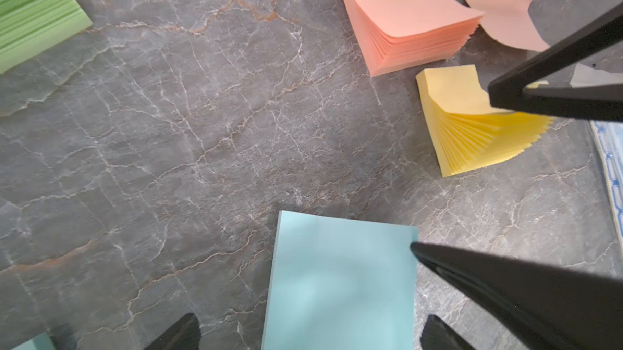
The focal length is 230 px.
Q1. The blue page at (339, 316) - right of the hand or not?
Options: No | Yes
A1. Yes

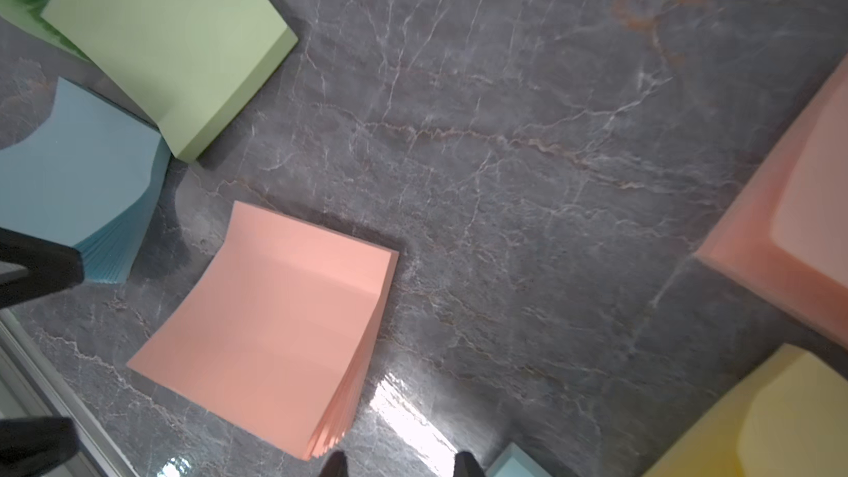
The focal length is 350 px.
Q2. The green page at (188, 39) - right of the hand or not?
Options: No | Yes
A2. No

